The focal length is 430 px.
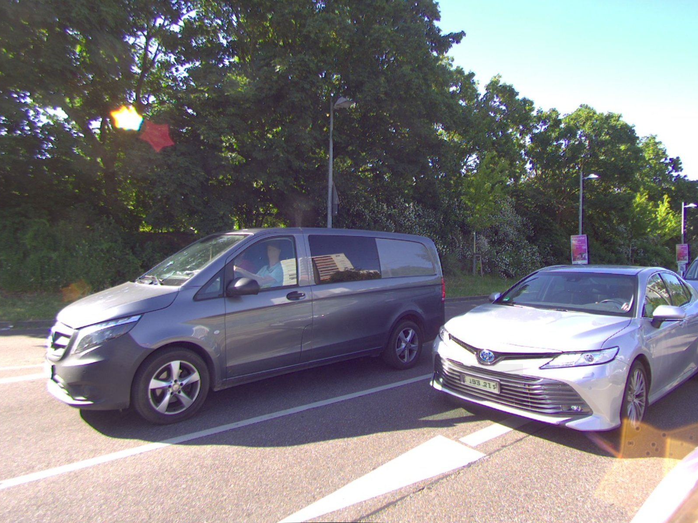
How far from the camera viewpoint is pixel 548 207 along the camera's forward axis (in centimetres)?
3277

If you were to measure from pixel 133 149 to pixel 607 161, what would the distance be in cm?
2927

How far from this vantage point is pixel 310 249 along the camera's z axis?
5.05 metres

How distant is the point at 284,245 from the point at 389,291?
1546 millimetres

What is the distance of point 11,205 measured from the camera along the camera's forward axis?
14288mm

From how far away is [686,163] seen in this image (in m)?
50.0

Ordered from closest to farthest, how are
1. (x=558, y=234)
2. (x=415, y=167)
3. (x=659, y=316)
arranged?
1. (x=659, y=316)
2. (x=415, y=167)
3. (x=558, y=234)

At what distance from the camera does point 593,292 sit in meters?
6.60

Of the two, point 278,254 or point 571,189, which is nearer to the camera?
point 278,254

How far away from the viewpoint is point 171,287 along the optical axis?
159 inches

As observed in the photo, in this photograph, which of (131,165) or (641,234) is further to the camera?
(641,234)

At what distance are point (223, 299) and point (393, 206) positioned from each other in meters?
17.8

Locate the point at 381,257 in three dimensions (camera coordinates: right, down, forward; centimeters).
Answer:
(42, -4, 564)

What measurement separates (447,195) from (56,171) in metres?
19.3

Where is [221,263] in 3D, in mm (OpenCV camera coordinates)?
(-1289, 23, 4336)

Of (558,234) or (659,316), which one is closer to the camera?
(659,316)

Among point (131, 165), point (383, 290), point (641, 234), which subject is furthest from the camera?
point (641, 234)

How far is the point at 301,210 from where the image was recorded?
16464 mm

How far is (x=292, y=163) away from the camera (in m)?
13.8

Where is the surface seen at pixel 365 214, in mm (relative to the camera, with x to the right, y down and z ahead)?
(757, -2064, 19680)

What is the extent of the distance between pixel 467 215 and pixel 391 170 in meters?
11.7

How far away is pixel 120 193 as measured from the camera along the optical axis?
1821 cm

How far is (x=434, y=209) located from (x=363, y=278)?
19.3m
